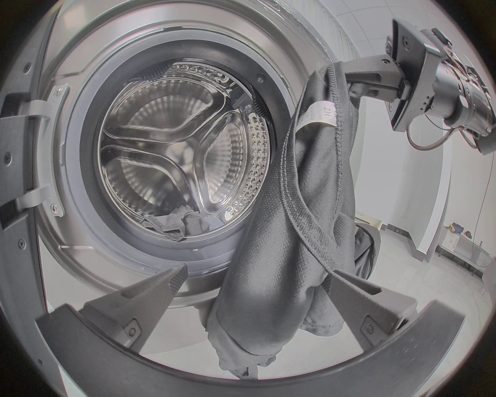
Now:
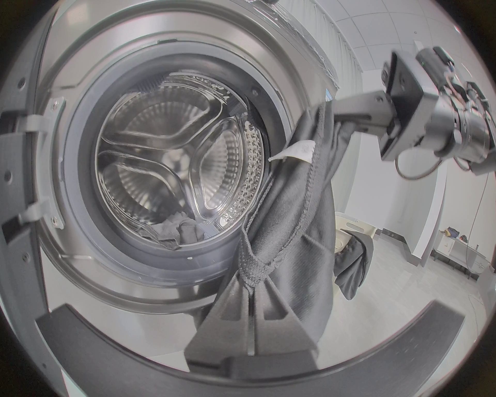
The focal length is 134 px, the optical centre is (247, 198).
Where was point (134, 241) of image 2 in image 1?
[137, 231]
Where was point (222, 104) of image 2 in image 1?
[225, 97]
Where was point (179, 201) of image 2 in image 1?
[183, 196]
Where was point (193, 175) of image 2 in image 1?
[197, 169]
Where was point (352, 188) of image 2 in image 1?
[357, 184]
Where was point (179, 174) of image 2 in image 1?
[183, 167]
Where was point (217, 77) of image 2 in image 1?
[221, 65]
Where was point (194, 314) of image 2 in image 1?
[200, 309]
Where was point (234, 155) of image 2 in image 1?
[238, 149]
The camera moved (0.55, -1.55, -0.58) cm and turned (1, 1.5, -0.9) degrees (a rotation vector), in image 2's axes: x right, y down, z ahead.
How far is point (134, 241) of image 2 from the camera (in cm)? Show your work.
Same point in image 1: (137, 231)
Lens distortion: too large to triangulate
Depth ≈ 16.0 cm
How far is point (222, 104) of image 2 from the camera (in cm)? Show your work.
Same point in image 1: (225, 97)
Lens distortion: too large to triangulate
Depth ≈ 40.7 cm
